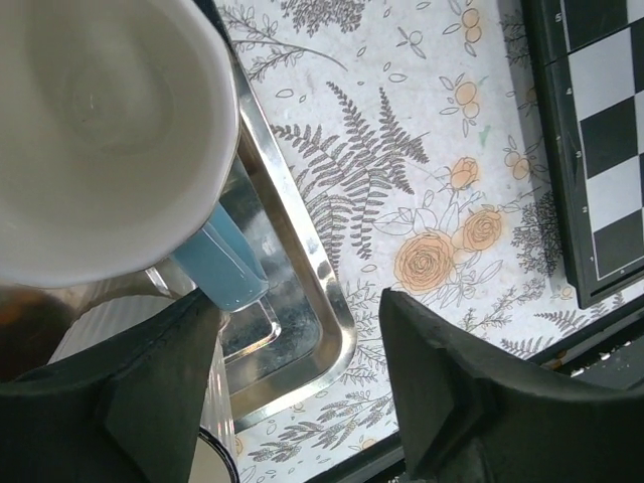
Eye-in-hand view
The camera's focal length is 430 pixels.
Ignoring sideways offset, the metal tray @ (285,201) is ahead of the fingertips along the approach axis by 0.081 meters.
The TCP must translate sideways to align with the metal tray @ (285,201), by 0.009 meters left.
